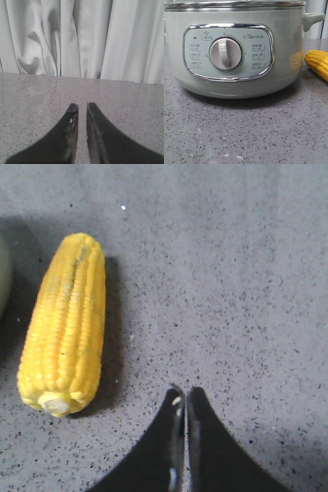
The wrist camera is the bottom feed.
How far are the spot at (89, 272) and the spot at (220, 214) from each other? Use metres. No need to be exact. approximately 0.16m
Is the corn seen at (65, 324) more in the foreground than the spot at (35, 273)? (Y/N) Y
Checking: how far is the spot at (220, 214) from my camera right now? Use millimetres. approximately 337mm
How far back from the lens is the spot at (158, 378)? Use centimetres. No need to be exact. approximately 23cm
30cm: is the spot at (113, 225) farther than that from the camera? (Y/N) Y
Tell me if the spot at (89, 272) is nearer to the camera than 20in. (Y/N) Y
